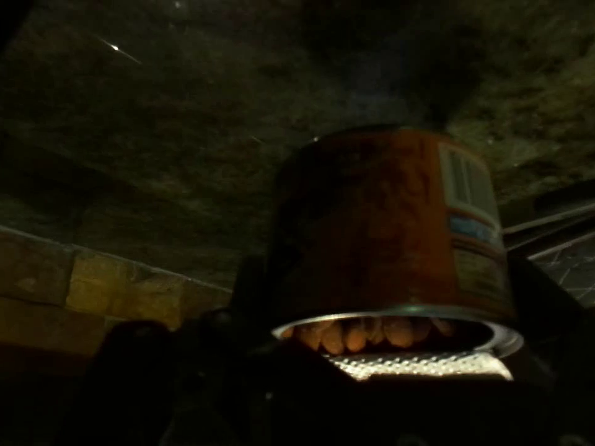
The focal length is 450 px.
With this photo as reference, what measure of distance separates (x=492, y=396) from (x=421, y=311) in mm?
29

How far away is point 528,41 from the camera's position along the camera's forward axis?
19.5 centimetres

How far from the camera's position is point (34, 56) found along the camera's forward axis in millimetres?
189

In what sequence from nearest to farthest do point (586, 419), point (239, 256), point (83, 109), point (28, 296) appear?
1. point (586, 419)
2. point (83, 109)
3. point (28, 296)
4. point (239, 256)

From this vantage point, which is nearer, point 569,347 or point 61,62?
point 569,347

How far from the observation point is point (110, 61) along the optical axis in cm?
19.4

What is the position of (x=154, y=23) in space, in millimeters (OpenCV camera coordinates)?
(-56, -78, 178)

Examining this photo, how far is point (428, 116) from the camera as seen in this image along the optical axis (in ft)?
0.768

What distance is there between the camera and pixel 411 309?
0.115 metres

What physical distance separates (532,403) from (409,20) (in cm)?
15.0

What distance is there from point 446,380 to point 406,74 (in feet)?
0.501

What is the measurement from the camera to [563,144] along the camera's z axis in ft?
0.857

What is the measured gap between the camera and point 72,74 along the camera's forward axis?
199 mm

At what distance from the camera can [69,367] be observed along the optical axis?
0.325 meters

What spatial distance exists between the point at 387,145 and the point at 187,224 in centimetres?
22.6

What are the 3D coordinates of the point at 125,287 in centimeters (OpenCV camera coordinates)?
(-14.3, 5.3, 37.8)

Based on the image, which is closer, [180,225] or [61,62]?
[61,62]

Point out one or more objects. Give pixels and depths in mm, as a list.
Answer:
- dim counter (168,111): 223 mm
